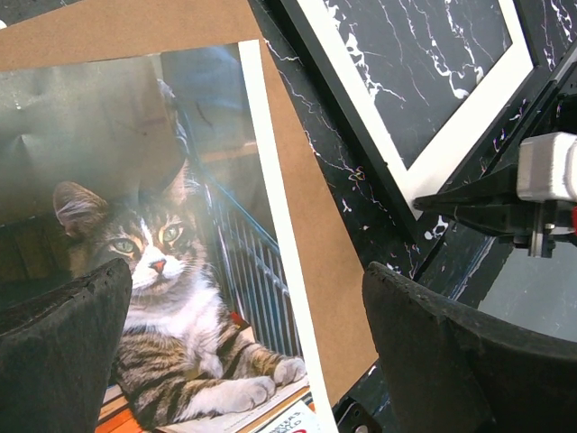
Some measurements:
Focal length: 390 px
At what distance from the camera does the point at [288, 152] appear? 33.8 cm
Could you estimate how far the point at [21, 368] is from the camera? 7.3 cm
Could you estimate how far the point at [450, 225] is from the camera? 48.6 cm
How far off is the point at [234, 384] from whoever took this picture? 32.3 cm
